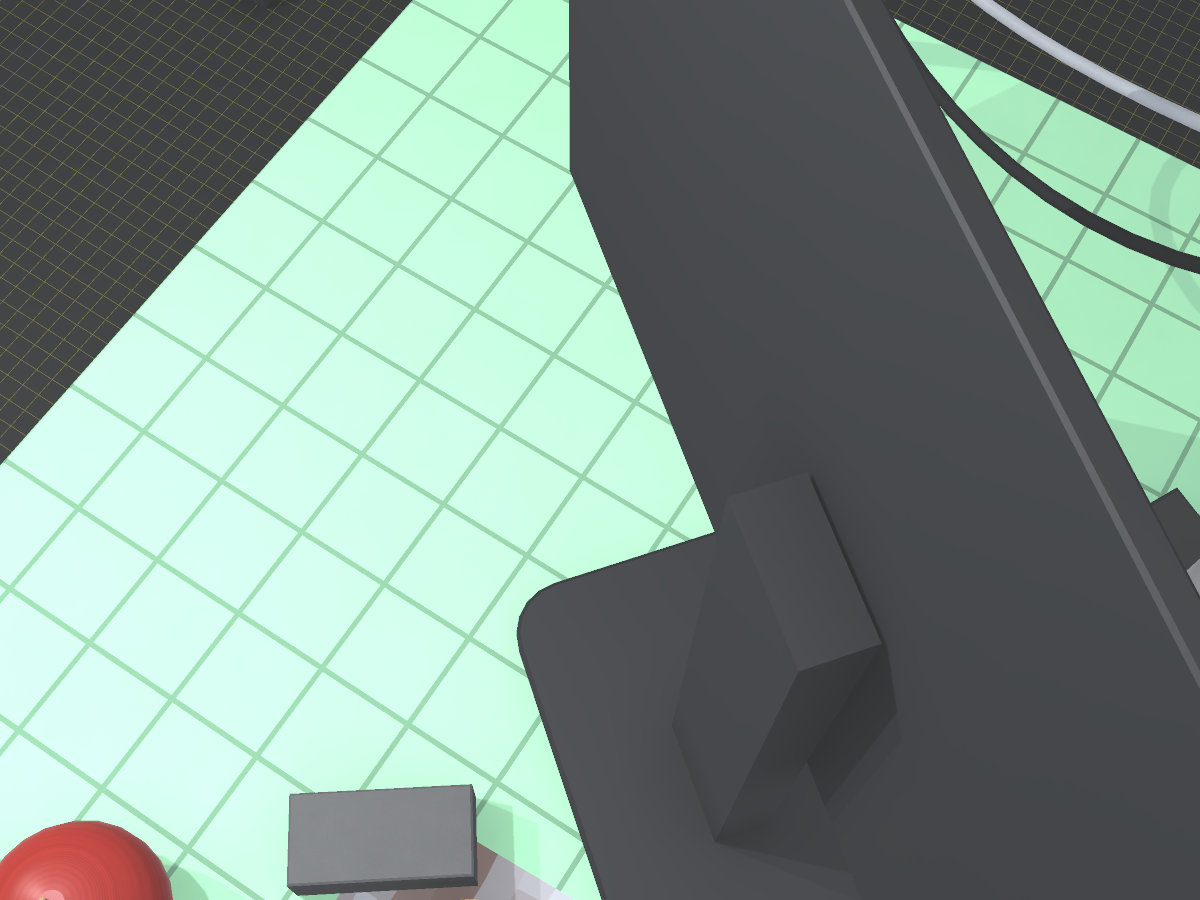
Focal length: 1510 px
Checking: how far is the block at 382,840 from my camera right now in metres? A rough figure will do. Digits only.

0.64

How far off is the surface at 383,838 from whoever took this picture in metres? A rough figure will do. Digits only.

0.64

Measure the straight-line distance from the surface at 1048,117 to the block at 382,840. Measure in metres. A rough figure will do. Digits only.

0.53

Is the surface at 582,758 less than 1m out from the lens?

Yes

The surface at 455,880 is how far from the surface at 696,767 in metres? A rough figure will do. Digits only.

0.11

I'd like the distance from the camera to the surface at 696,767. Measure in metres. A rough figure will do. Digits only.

0.65

